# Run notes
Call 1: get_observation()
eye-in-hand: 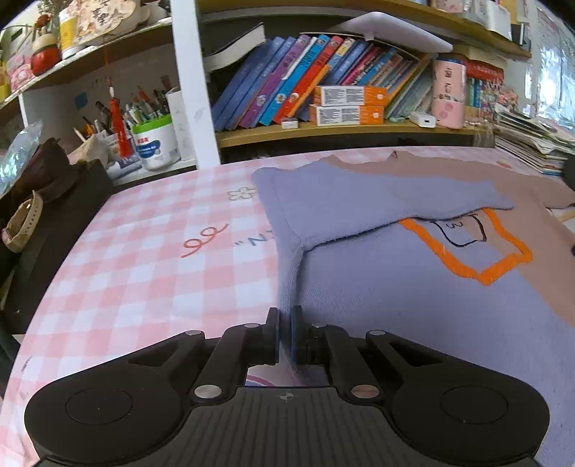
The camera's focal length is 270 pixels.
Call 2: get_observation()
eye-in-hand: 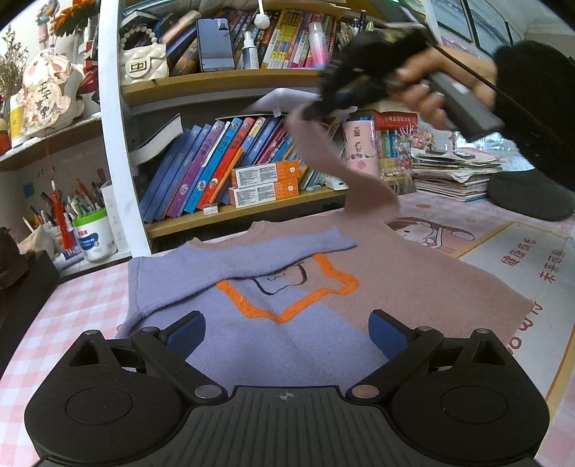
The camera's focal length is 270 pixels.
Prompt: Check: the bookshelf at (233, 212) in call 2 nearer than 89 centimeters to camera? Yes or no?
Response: yes

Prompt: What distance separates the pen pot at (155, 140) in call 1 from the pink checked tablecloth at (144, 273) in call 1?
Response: That's roughly 33.9 centimeters.

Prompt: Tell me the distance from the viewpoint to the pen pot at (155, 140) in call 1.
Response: Approximately 44.2 centimeters.

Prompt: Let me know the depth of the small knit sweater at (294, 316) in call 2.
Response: Estimated at 23.2 centimeters.

